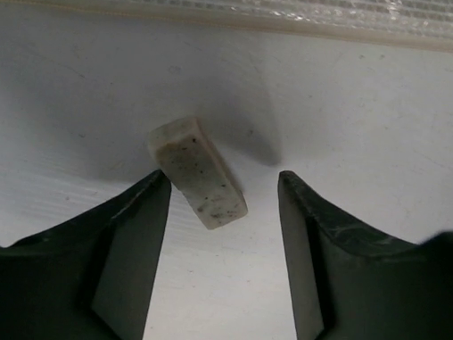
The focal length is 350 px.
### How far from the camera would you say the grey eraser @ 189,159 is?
About 133 mm.

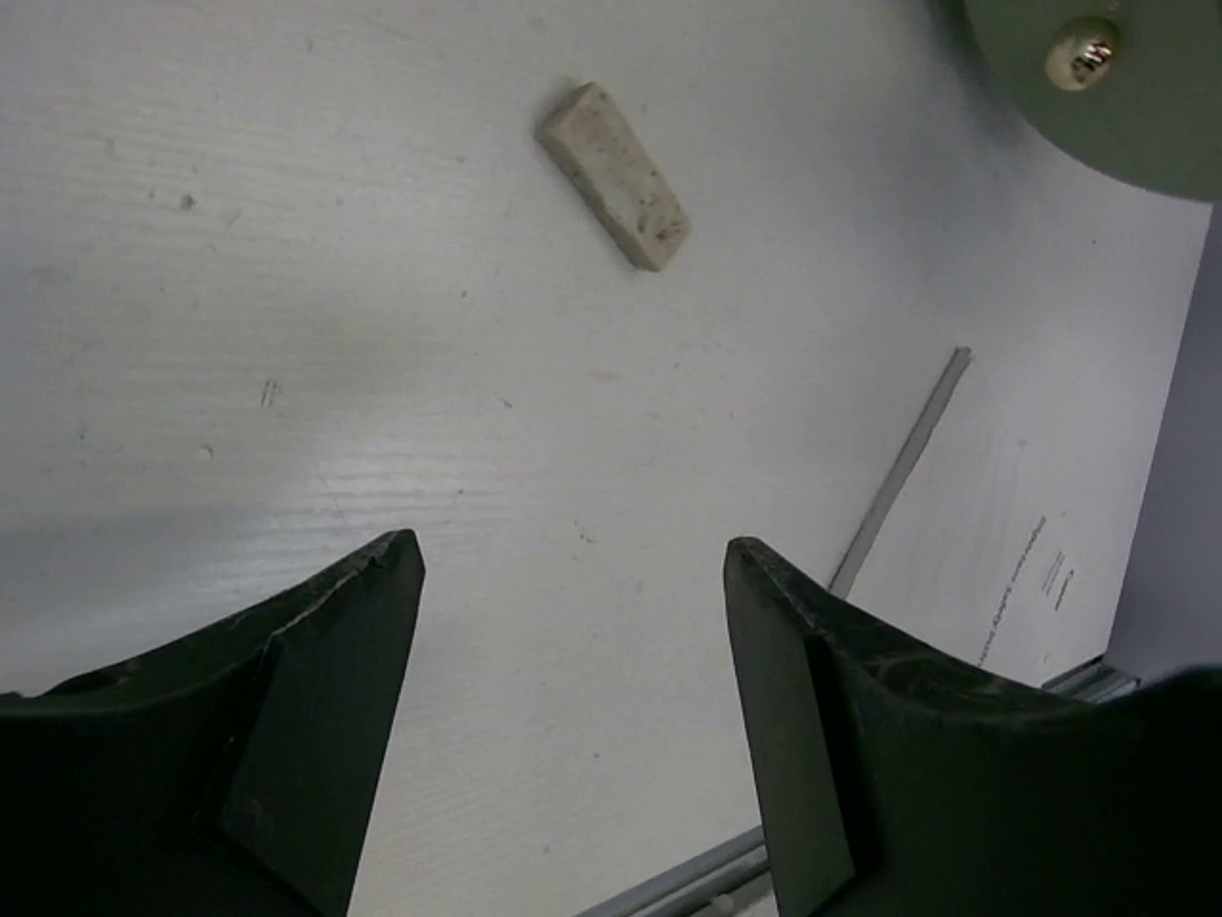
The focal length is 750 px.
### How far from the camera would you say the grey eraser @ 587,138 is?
About 205 mm.

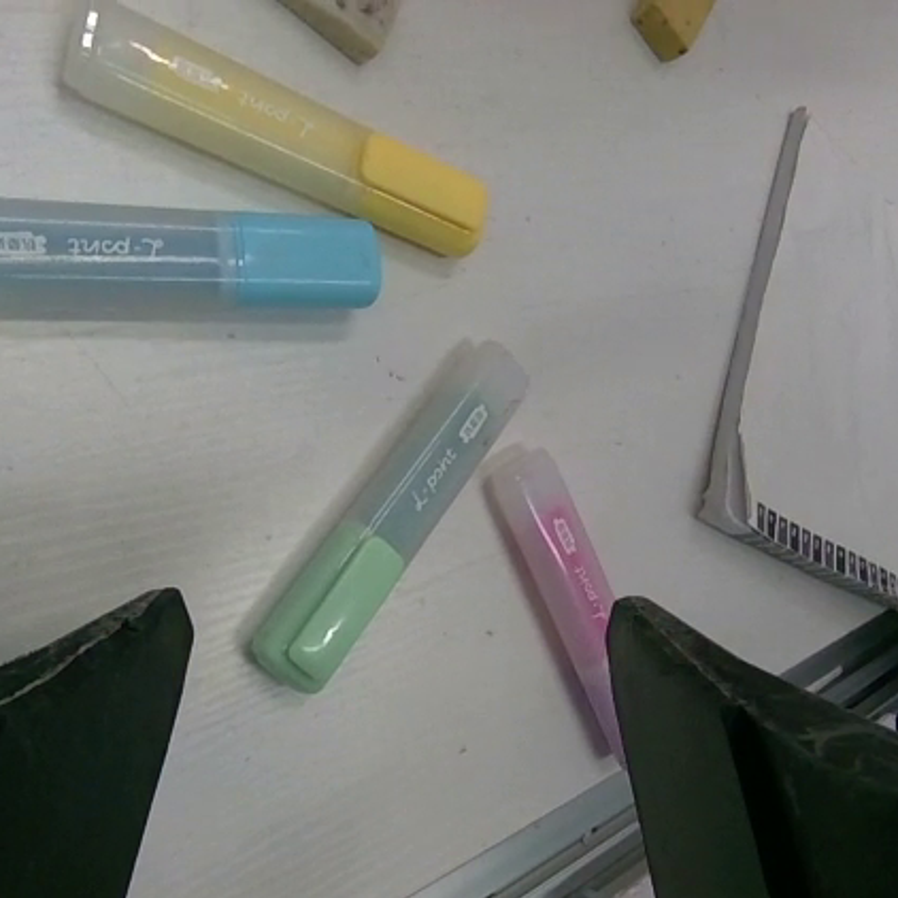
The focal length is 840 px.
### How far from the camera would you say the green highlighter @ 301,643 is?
About 216 mm.

